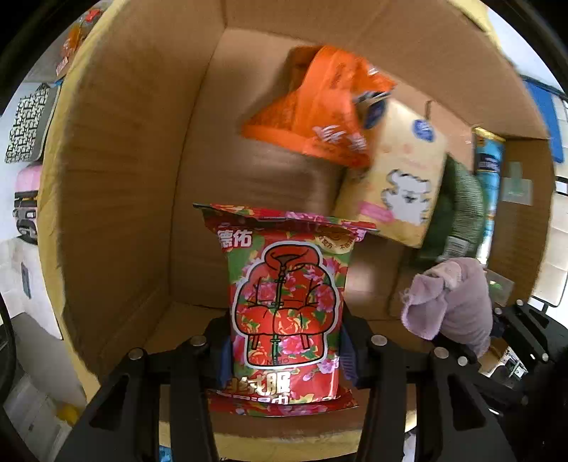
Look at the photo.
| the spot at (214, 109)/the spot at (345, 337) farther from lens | The spot at (214, 109). |
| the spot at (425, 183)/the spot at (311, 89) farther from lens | The spot at (425, 183). |
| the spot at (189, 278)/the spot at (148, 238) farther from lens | The spot at (189, 278). |
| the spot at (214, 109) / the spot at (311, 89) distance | 0.077 m. |
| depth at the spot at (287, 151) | 0.150 m. |
